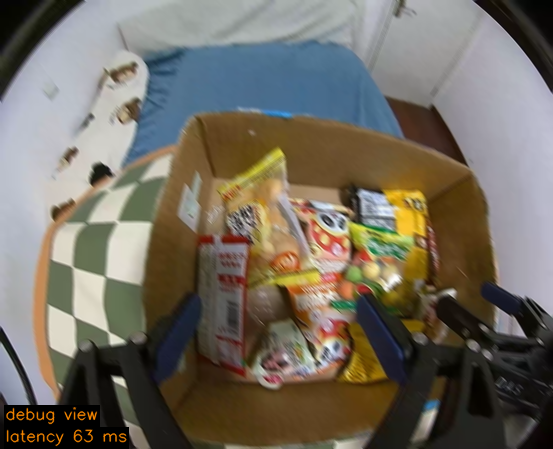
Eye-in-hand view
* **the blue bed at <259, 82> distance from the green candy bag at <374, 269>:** 85.7 centimetres
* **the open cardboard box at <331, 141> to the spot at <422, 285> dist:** 18.2 centimetres
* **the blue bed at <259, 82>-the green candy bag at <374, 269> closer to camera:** The green candy bag
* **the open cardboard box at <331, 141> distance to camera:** 17.0 centimetres
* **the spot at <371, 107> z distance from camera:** 74.3 centimetres
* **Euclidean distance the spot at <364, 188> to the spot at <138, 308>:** 29.4 centimetres
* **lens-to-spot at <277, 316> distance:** 19.9 centimetres
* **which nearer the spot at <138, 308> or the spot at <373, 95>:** The spot at <138, 308>
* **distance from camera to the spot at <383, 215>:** 21.0 centimetres
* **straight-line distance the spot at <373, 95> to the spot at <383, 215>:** 91.9 centimetres
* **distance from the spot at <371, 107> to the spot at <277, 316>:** 93.0 centimetres
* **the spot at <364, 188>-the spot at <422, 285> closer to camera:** The spot at <422, 285>
